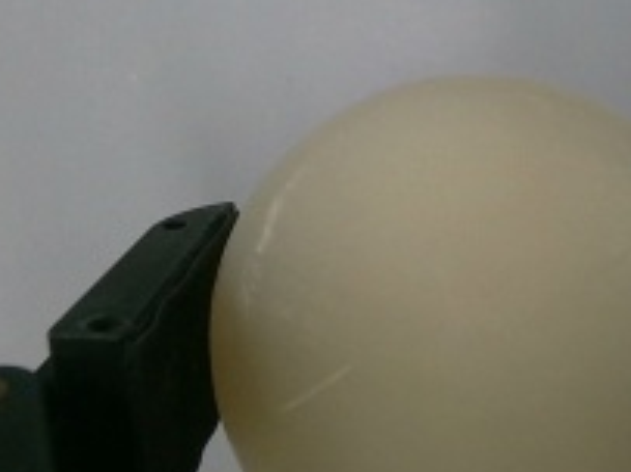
- What distance separates the cream bar @ (480, 321) from the camera? Answer in a sentence.
- It's roughly 7.2 cm from the lens.
- closest to cam between the surface at (331, 284) and the surface at (551, 45)? Answer in a sentence.
- The surface at (331, 284) is nearer.
- From where this photo was taken, how far away is the surface at (63, 144)? Answer in a sentence.
- The camera is 12.4 cm from the surface at (63, 144).
- Please report the distance between the lens and the surface at (250, 302). Tell me briefly.
- Maybe 7.9 cm.
- What's the depth to the surface at (334, 451)? Tell me briefly.
- About 7.5 cm from the camera.
